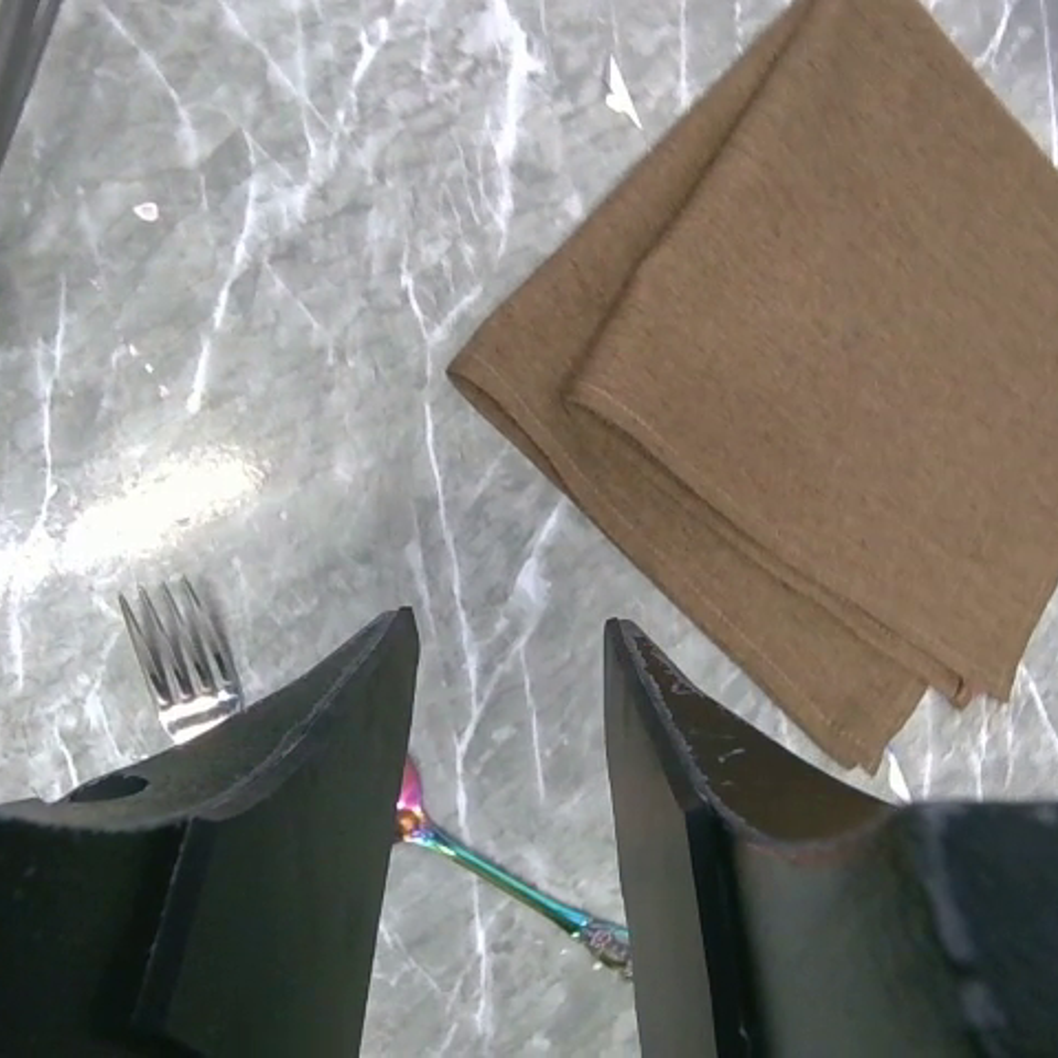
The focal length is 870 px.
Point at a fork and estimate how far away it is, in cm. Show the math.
Pixel: (179, 644)
Endpoints: (144, 671), (226, 640)
Size in the image = √((226 − 144)² + (671 − 640)²) = 88 px
Real size ≈ 2.8 cm
Depth = focal length × real size ÷ size in the image = 870 × 2.8 ÷ 88 = 27.7 cm
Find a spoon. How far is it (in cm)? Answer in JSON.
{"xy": [605, 937], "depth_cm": 32.6}
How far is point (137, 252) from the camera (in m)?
0.280
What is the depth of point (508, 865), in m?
0.317
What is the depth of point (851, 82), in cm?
35.6
